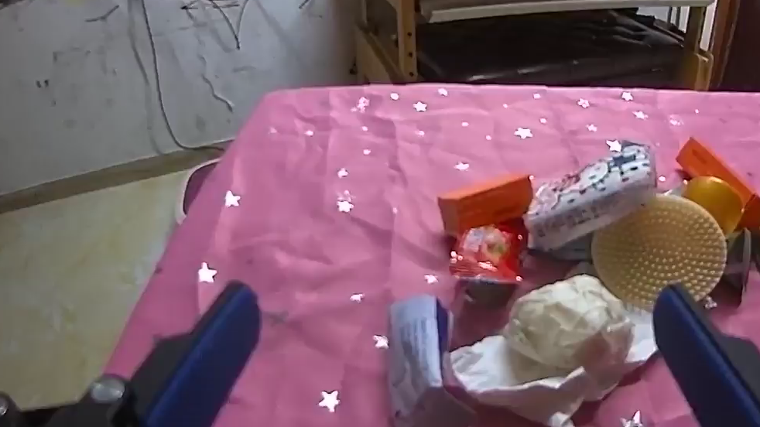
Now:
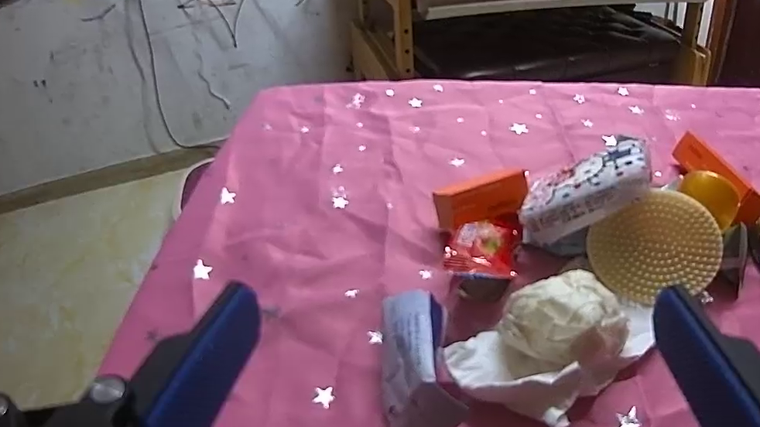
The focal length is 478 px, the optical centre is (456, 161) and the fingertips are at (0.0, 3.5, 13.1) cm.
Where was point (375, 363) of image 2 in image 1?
[381, 368]
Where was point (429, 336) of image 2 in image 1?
[436, 341]
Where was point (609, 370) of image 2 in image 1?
[614, 375]
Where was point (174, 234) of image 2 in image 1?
[178, 237]
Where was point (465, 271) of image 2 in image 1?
[471, 276]
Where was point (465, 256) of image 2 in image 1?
[471, 261]
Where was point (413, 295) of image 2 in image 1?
[420, 301]
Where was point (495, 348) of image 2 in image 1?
[501, 353]
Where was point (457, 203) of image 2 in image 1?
[463, 208]
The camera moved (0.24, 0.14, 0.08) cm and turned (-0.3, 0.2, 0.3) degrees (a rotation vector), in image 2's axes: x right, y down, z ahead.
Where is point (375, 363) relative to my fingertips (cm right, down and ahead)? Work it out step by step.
Match in image 1: (381, 368)
Lens distortion: too large to triangulate
Depth ≈ 20.7 cm
Right of the camera ≈ -3.8 cm
Down from the camera ≈ 9.5 cm
From the fingertips = (right, down, depth) - fingertips = (-3.8, 9.5, 20.7) - (0.0, 3.5, 13.1) = (-3.8, 6.0, 7.6) cm
Would the fingertips close on that exact spot? no
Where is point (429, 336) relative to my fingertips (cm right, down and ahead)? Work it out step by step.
Match in image 1: (436, 341)
Lens distortion: small
Without the rotation = (436, 341) rotated by (0.3, -0.2, -0.3) degrees = (435, 338)
Disparity in x = 435 - 429 = 6 px, too small to triangulate
Depth ≈ 18.0 cm
Right of the camera ≈ -1.1 cm
Down from the camera ≈ 6.9 cm
From the fingertips = (right, down, depth) - fingertips = (-1.1, 6.9, 18.0) - (0.0, 3.5, 13.1) = (-1.1, 3.4, 4.9) cm
Would the fingertips close on that exact spot? no
